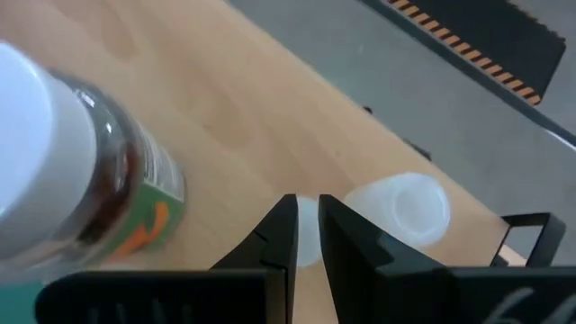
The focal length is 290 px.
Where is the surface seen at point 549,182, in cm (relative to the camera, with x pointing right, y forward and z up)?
(121.7, 134.4, -9.4)

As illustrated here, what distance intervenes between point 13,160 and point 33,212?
1.2 centimetres

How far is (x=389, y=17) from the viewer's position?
1.48 meters

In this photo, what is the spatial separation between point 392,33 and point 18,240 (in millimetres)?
1644

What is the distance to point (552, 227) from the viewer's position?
16.3 centimetres

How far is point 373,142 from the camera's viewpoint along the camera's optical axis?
0.20 metres

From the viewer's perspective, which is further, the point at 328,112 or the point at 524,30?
the point at 524,30

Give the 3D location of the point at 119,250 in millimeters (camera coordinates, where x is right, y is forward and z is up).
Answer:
(-62, 108, -33)

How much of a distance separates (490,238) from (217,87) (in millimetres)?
205

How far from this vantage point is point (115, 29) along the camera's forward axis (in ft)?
0.60

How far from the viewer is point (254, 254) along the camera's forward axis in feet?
0.21

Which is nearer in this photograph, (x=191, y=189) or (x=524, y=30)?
(x=191, y=189)

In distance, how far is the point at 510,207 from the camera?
128.1 cm

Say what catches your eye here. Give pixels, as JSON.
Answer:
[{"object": "small white-capped bottle", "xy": [306, 247]}]

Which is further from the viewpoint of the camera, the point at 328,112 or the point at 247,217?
the point at 328,112

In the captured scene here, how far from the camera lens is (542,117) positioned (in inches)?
56.89

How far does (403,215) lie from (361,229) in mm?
59

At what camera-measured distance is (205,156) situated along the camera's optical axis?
18.1cm
